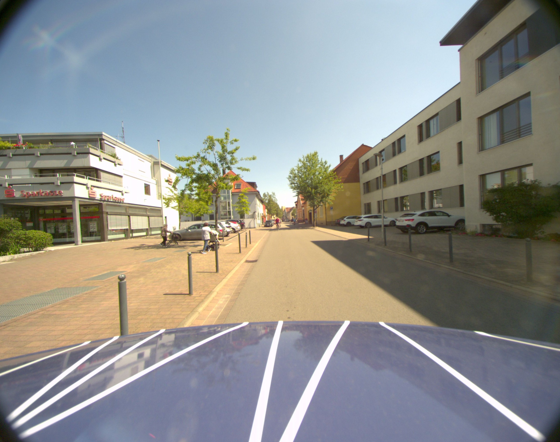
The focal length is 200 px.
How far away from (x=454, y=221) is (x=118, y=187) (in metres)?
27.8

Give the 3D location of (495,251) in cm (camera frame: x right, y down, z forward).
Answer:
(808, 107, 740)

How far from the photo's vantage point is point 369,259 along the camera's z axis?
750 centimetres

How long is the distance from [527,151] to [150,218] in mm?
29610

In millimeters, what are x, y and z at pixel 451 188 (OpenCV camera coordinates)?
(13816, -2805, 15921)

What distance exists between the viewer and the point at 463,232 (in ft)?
37.5

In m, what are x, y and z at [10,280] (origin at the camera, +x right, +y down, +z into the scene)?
(-8.46, 1.81, 6.16)

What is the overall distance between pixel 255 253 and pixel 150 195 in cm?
2015

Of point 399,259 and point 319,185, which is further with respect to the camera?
point 319,185

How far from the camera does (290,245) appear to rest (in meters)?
12.5

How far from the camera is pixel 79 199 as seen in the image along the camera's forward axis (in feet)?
46.7

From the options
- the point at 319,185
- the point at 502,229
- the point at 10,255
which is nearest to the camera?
the point at 502,229

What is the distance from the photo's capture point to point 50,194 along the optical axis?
13678 millimetres

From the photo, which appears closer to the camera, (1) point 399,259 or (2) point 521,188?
(1) point 399,259

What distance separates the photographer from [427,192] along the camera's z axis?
1835 cm

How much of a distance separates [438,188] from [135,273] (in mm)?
21946

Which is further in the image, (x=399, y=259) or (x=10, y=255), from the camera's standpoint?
(x=10, y=255)

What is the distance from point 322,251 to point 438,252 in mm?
4652

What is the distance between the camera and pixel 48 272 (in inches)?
277

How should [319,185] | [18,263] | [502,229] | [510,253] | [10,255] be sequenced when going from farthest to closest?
[319,185] → [10,255] → [18,263] → [502,229] → [510,253]

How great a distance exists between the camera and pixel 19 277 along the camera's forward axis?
257 inches

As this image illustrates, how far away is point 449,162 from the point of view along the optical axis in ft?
52.6

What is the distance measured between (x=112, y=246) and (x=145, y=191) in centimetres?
1270
